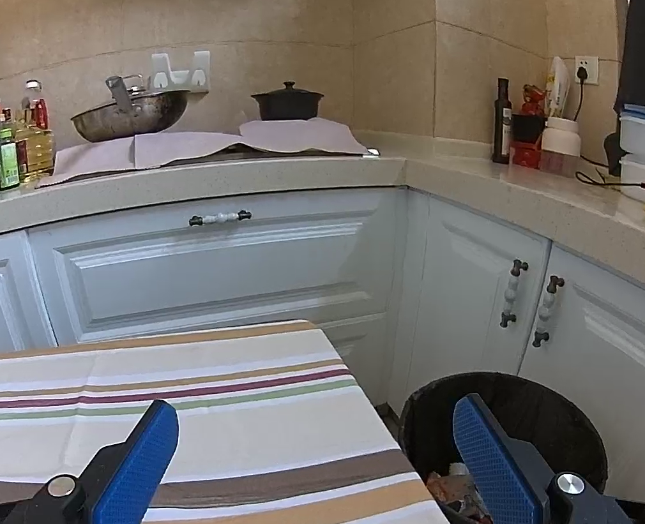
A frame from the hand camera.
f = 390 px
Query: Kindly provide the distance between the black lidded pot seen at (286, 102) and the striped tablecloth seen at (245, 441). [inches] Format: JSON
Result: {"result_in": 34.1}
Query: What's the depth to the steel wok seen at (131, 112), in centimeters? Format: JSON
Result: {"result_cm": 75.6}
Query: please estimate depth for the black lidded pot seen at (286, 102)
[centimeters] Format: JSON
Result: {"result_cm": 95.9}
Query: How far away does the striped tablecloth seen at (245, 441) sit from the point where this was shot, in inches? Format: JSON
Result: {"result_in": 12.1}
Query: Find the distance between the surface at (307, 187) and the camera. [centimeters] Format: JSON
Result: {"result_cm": 76.7}
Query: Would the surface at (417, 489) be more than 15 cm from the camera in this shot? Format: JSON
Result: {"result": true}
